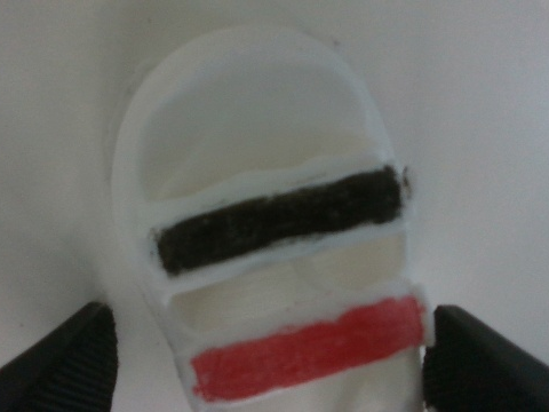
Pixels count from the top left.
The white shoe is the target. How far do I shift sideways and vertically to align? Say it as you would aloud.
Right by zero centimetres and up by four centimetres.
